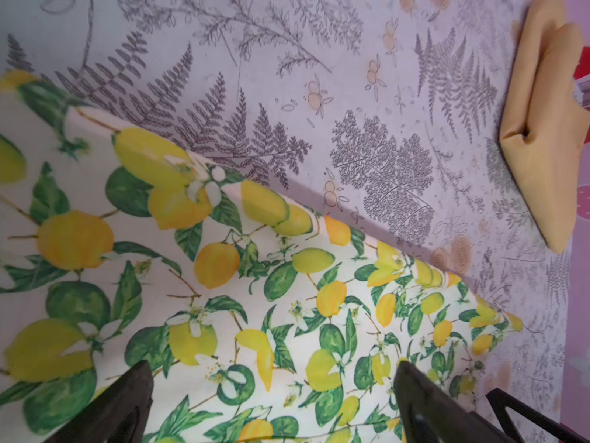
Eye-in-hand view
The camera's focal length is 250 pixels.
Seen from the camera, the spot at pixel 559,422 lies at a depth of 46.2 cm.
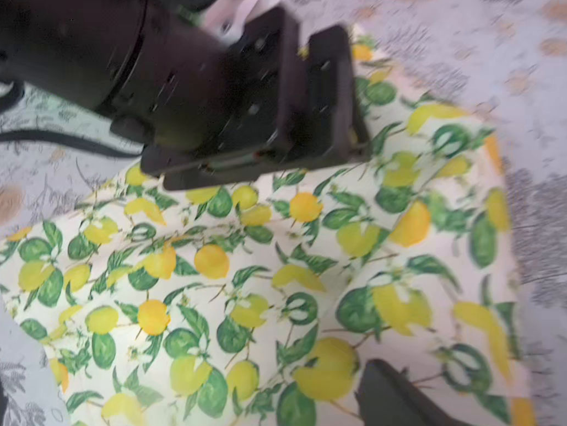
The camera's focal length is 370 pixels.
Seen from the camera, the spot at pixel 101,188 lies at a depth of 29.4 cm.
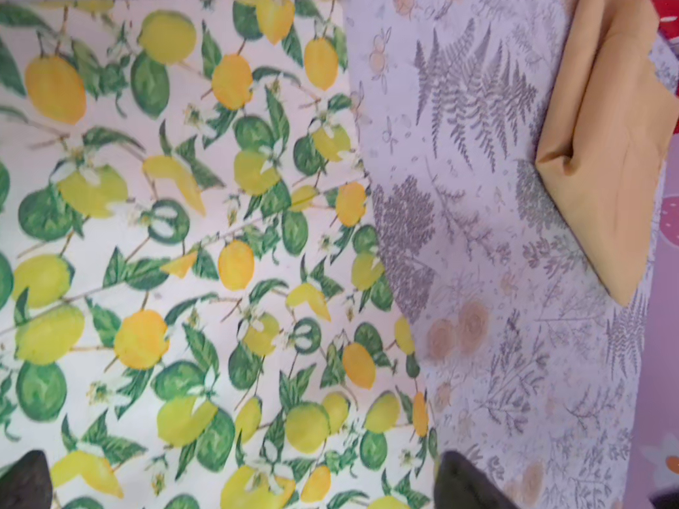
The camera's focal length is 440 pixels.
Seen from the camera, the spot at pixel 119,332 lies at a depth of 16.5 cm.
